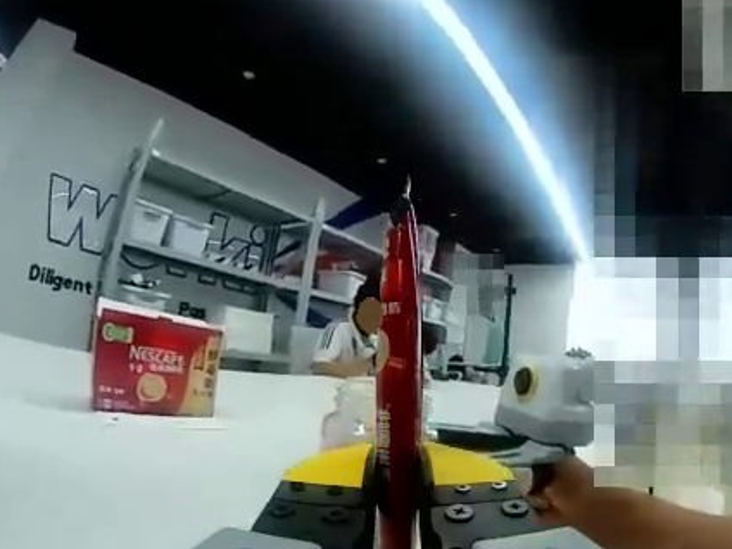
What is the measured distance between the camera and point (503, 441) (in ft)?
0.789

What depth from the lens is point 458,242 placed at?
507.8 cm

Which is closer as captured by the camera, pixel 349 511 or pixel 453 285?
pixel 349 511

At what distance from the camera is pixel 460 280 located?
16.038ft

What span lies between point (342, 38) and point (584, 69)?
65.17 inches

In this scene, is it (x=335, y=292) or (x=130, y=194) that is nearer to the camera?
(x=130, y=194)

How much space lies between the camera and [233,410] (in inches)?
28.45

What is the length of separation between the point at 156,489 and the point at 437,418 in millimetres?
773

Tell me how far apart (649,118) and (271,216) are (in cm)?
322.2

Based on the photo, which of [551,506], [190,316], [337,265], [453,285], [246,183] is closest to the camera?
[551,506]

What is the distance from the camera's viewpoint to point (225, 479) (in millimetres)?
372

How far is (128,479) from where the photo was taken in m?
0.289

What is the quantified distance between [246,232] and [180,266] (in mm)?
702

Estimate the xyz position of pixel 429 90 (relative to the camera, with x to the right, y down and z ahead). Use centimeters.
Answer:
(44.2, -138.5, 247.2)

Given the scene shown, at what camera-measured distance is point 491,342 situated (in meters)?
2.457

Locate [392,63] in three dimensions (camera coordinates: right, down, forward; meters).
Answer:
(0.149, -1.468, 2.231)

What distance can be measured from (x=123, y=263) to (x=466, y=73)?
2816mm

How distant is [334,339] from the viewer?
5.769 ft

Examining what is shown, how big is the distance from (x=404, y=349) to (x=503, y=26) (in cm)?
241.8

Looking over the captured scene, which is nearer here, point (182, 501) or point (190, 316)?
point (182, 501)

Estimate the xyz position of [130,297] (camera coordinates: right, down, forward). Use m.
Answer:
(-1.410, 0.131, 1.842)

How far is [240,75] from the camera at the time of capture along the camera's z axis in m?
2.363

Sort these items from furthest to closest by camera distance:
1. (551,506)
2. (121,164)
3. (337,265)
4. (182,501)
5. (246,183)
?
1. (337,265)
2. (246,183)
3. (121,164)
4. (182,501)
5. (551,506)
